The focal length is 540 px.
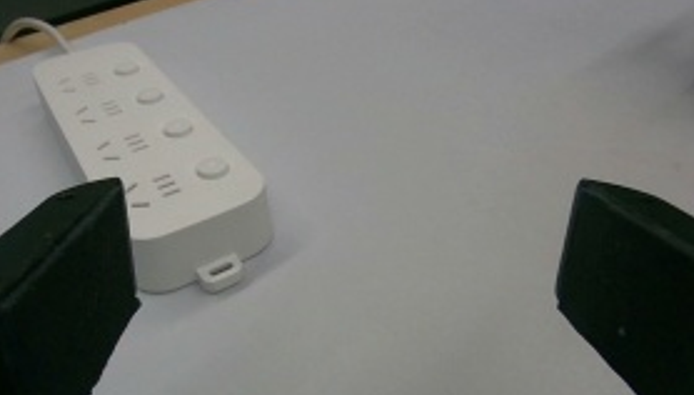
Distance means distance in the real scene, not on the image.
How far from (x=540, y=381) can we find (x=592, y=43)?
12.82 inches

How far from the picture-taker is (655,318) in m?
0.083

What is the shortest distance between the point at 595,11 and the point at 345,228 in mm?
357

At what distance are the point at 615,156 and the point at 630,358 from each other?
0.253 m

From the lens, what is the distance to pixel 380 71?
15.94 inches

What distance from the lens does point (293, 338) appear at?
0.212 m

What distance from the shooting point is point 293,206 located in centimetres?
28.0

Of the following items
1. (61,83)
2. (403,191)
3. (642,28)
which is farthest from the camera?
(642,28)

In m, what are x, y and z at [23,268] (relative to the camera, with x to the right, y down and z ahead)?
(-0.043, 0.009, 0.068)

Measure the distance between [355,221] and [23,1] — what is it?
5.797 feet

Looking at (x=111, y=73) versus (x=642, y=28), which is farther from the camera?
(x=642, y=28)

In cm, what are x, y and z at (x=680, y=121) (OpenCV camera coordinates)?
(20.0, -4.5, 34.4)

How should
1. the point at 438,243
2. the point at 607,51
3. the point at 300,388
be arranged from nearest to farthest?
the point at 300,388, the point at 438,243, the point at 607,51

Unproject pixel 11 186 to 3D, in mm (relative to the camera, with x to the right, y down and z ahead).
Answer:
(-186, -6, 287)

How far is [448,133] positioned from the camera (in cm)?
33.5

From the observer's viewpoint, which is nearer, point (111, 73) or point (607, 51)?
point (111, 73)

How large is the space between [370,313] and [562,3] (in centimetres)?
40.4

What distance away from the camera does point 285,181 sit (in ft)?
0.974

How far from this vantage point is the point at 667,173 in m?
0.301

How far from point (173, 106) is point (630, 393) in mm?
247

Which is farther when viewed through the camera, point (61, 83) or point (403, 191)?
point (61, 83)

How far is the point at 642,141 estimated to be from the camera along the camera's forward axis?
1.071 ft

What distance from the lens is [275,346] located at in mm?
209
